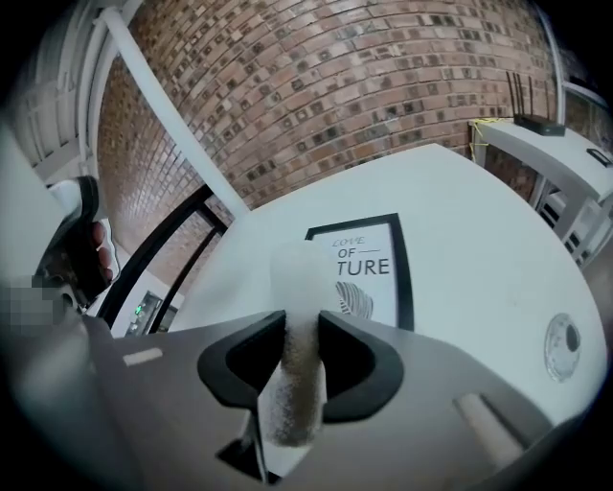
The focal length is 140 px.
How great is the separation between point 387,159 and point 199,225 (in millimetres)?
1423

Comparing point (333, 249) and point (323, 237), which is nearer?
point (333, 249)

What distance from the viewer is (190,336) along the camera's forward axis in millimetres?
52

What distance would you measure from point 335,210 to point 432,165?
10.12 inches

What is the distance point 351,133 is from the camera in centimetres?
52.2

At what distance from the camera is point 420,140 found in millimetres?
457

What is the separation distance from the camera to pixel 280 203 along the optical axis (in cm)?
47.4

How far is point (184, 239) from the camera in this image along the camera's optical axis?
4.368 feet

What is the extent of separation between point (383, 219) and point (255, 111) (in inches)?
27.75

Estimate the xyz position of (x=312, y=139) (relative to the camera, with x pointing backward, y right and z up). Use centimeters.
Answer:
(-56.9, 3.0, 45.2)

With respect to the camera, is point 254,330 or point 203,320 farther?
point 203,320

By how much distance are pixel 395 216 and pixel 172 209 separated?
5.246ft

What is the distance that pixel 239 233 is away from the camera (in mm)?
468

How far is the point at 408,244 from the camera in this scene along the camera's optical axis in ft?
0.550

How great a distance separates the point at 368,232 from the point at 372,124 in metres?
0.568

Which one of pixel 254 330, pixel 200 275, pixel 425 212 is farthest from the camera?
pixel 200 275

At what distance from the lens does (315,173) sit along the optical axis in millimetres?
684

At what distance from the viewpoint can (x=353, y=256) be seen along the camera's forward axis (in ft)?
0.639

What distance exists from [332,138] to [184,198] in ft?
3.740

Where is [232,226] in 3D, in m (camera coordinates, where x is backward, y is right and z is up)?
(-0.564, -0.309, 0.057)

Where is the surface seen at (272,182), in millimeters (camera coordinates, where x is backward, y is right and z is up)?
(-754, -185, 318)

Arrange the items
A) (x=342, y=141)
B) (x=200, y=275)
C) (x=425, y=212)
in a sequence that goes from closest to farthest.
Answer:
(x=425, y=212)
(x=200, y=275)
(x=342, y=141)

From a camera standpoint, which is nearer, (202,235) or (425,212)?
(425,212)
